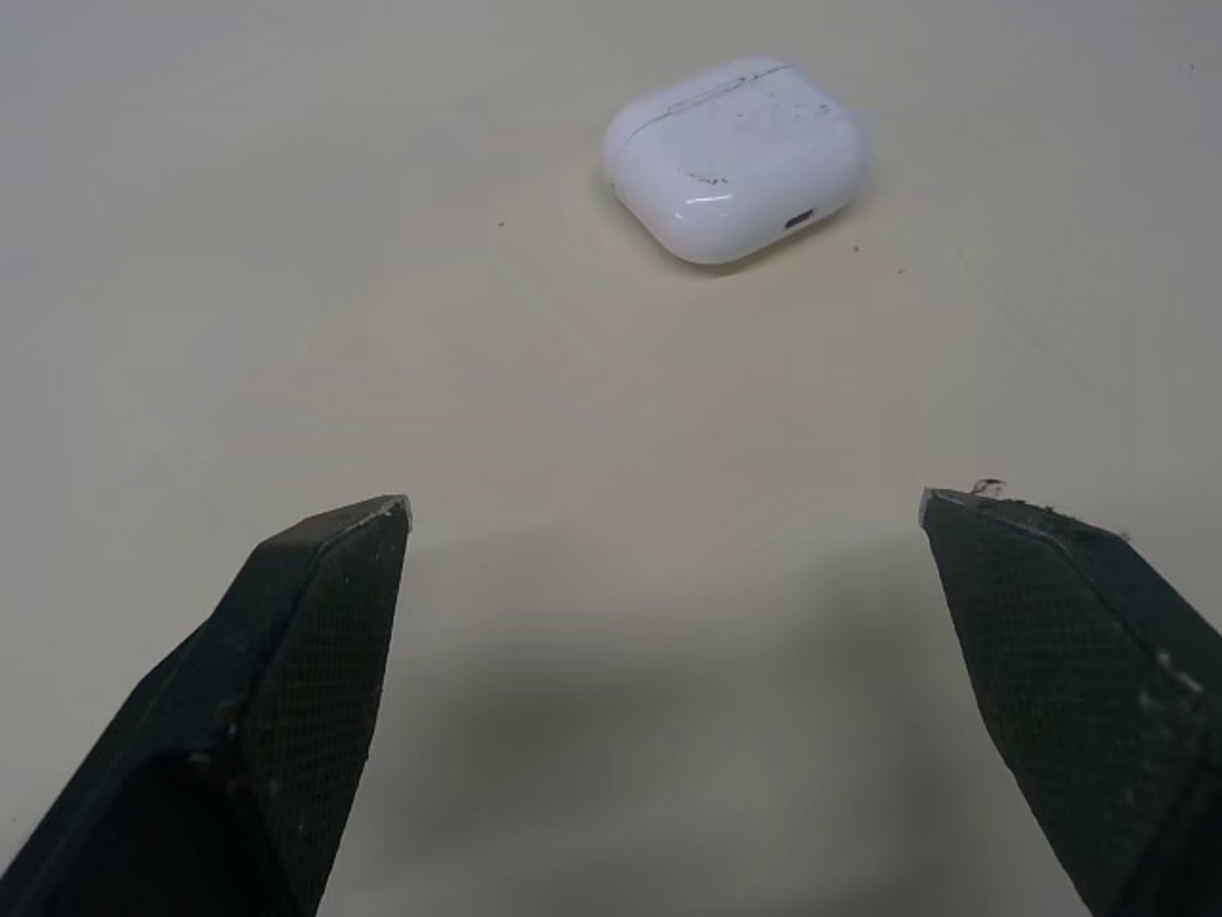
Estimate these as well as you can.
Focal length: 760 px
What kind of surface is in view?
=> A plain, smooth, greyish-beige surface
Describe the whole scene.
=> A glossy white earbud case with some dark scuff marks lies on a plain greyish-beige surface, near the top of the view. Two dark gripper fingers with textured inner pads reach in from the lower left and lower right, with nothing held between them. A few small dark specks are scattered on the surface.
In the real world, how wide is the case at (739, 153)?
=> Approximately 49 mm
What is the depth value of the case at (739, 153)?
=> Approximately 151 mm
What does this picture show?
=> It shows an open gripper with two dark fingers facing a scuffed white earbud case on a plain, pale surface.
